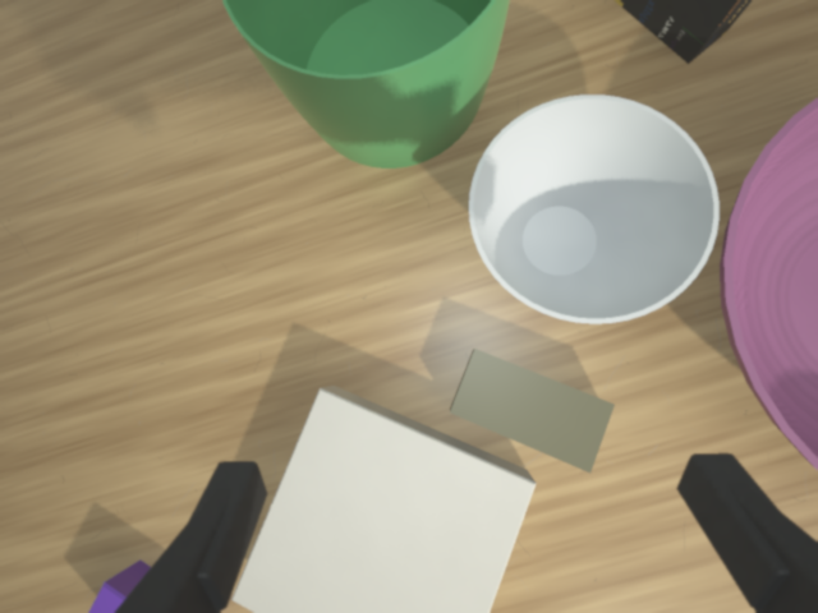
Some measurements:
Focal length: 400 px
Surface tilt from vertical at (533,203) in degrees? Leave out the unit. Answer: 34
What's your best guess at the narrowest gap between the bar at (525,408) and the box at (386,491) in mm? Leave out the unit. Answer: 12
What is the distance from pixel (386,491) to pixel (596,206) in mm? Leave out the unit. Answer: 171
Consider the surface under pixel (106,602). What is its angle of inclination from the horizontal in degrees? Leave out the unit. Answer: 0
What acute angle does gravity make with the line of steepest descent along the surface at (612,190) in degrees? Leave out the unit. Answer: 32
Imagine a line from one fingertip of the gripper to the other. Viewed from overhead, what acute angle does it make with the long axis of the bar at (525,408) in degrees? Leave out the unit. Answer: 24
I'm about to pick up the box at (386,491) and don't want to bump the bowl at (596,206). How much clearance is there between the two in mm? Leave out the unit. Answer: 71
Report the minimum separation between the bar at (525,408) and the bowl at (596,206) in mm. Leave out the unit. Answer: 33
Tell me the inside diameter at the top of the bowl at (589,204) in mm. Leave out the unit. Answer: 92
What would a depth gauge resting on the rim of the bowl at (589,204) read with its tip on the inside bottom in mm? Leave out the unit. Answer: 48
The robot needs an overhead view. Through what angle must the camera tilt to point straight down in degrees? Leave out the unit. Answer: 10
